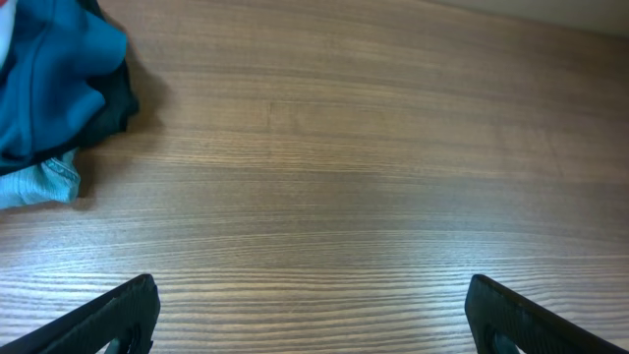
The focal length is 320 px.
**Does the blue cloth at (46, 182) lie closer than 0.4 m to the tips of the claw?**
Yes.

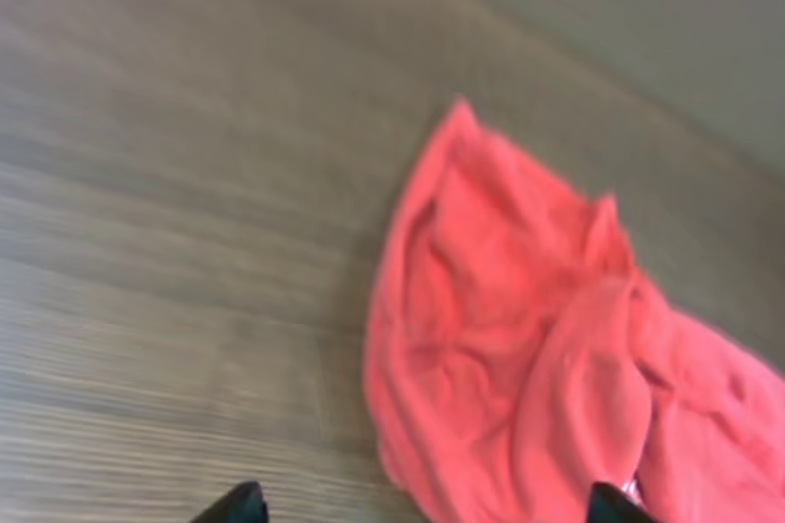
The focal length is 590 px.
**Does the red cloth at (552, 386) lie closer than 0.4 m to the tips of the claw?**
Yes.

